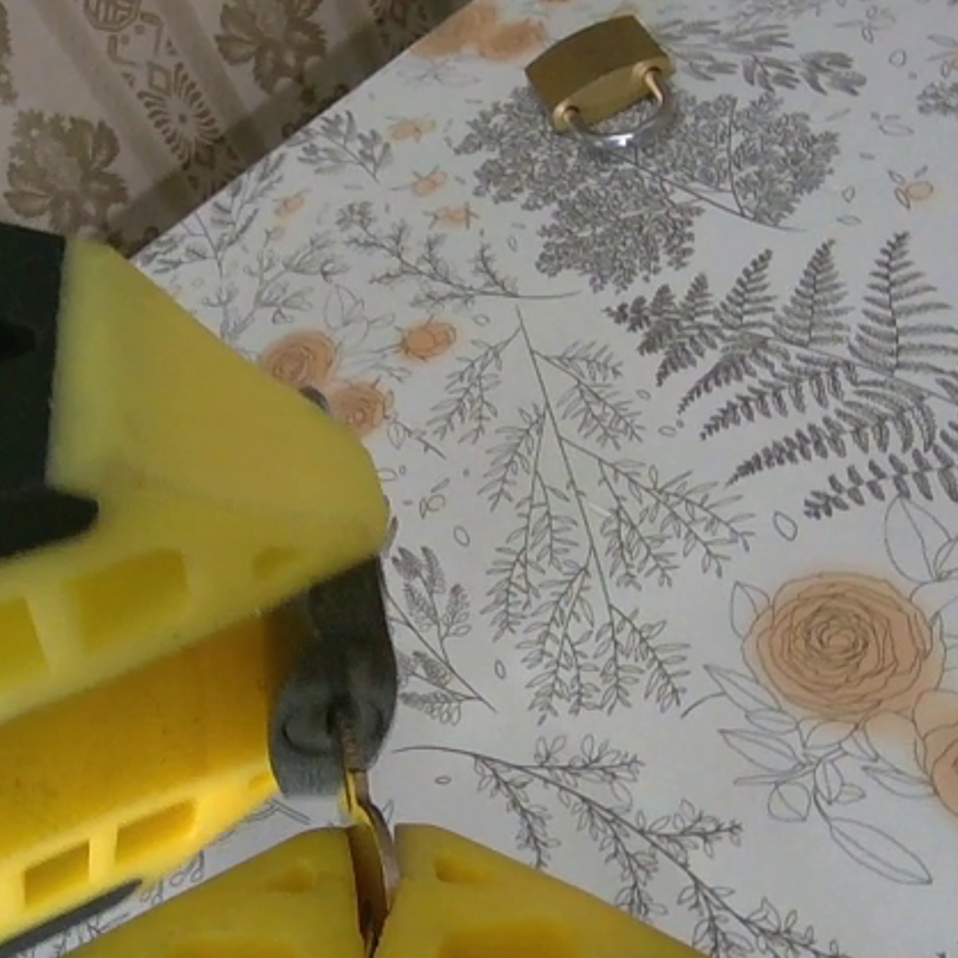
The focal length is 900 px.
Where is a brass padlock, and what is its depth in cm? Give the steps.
Location: (606, 69)
Opposite edges: (549, 115), (668, 52)
Apparent size = √((668 - 549)² + (115 - 52)²) = 135 px
True size ≈ 5.0 cm
Distance = focal length · true size / apparent size = 900 · 5.0 / 135 = 33.3 cm
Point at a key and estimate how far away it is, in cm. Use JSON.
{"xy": [365, 844], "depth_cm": 8.5}
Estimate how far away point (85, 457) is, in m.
0.065
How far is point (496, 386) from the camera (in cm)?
30.3
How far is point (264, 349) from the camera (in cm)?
36.2
